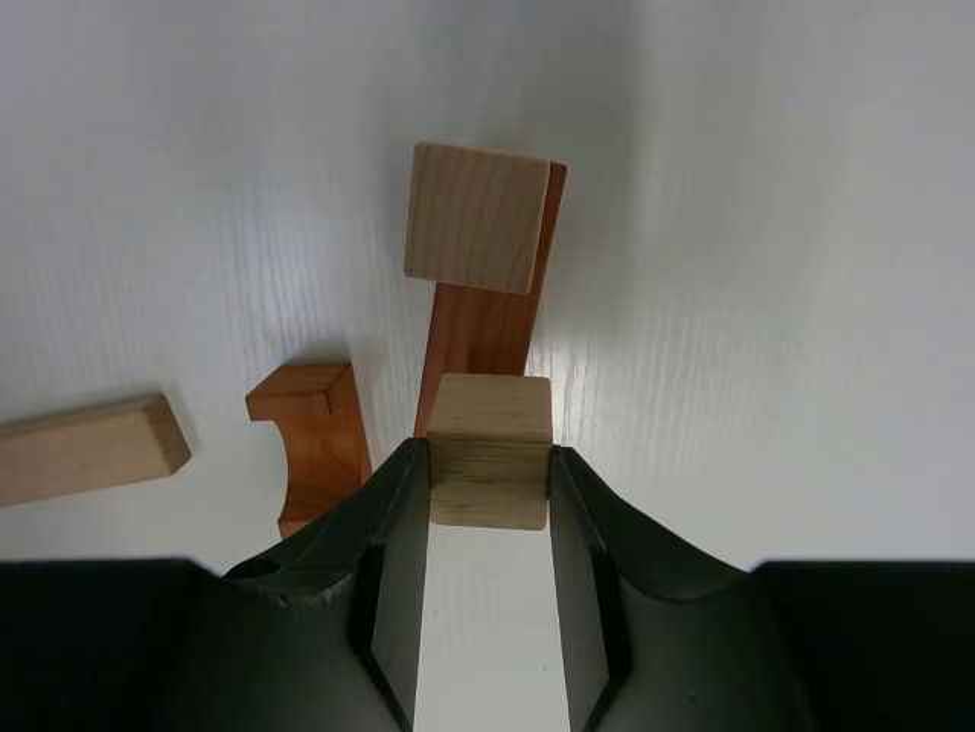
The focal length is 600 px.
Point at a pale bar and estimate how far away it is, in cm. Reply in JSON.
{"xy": [84, 447], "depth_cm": 23.1}
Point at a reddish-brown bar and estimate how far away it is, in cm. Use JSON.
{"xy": [492, 328], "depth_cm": 17.3}
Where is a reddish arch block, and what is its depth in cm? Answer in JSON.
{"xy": [314, 435], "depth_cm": 22.6}
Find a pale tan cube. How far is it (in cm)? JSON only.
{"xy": [488, 443], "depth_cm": 14.1}
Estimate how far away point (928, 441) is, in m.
0.227
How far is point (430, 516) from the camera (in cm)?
15.0
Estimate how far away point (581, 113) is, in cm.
19.3
